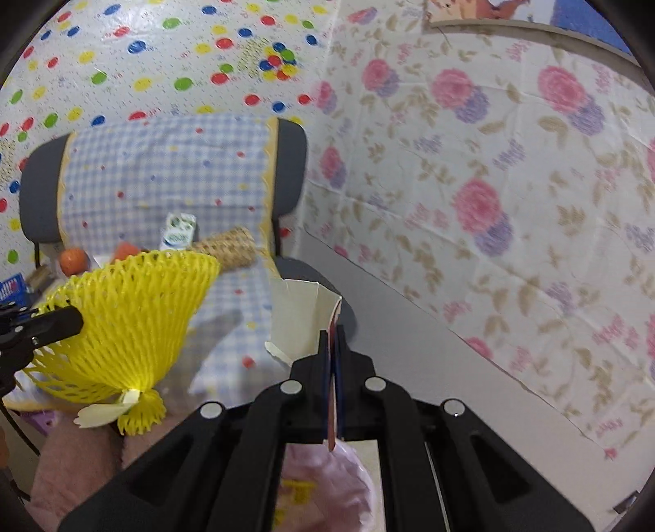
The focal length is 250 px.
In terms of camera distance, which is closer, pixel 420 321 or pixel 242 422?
pixel 242 422

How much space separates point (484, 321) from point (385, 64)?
0.694m

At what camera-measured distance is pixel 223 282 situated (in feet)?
1.497

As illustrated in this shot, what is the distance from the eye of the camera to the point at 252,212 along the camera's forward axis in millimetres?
569

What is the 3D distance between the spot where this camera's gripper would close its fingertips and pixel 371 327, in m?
0.623

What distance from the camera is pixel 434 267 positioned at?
52.7cm

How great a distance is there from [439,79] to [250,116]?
46.0cm

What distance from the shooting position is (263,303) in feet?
1.350

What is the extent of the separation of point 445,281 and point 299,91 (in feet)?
2.378

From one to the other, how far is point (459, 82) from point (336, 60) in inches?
18.95

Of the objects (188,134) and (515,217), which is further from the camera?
(188,134)

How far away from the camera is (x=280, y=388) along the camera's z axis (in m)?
0.077

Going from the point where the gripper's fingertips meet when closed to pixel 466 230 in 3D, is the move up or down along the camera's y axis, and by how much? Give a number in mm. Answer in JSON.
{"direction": "up", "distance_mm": 129}

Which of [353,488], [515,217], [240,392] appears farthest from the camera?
[515,217]

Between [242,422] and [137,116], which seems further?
[137,116]

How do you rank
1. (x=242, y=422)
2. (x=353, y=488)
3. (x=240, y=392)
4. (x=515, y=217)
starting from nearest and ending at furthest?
1. (x=242, y=422)
2. (x=240, y=392)
3. (x=353, y=488)
4. (x=515, y=217)

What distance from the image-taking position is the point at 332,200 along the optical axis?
2.564 feet

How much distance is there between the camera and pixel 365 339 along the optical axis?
29.84 inches

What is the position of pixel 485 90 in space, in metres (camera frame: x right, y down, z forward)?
(0.319, -0.375, 0.327)

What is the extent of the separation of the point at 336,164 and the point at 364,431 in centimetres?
77.9

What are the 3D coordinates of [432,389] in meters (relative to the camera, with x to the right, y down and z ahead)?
(0.275, 0.294, 0.568)

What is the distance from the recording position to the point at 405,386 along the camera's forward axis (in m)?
0.645

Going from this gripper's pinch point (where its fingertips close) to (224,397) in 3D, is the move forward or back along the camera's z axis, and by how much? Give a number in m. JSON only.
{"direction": "forward", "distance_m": 0.147}

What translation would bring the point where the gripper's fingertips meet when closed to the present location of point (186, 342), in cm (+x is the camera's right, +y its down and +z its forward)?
(-19.1, 5.3, 16.7)

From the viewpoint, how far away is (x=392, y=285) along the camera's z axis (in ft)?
2.101

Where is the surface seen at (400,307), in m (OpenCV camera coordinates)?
(0.190, 0.081, 0.630)

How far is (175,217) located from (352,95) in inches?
23.71
